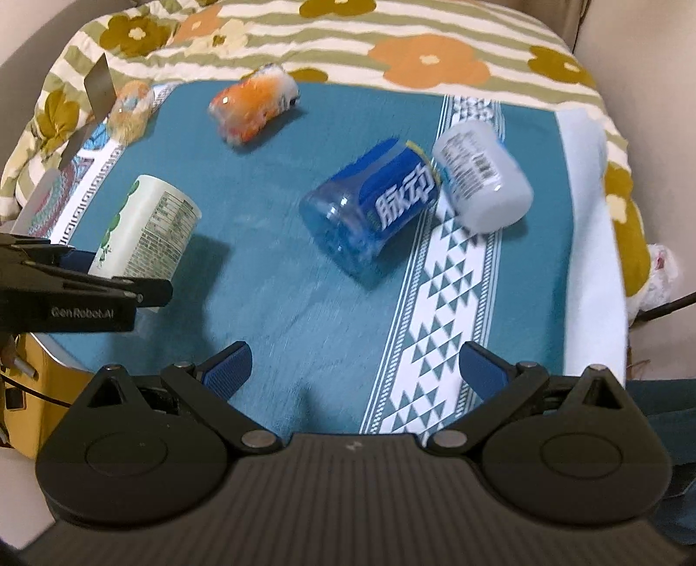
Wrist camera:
Looking at this photo, what's the depth of pixel (585, 296)? 7.1 inches.
depth of pixel (224, 42) 31.1 inches.
Camera-to-pixel (398, 324) range? 9.2 inches.
how far is pixel (585, 296) from pixel (349, 272) in real life 7.0 inches.
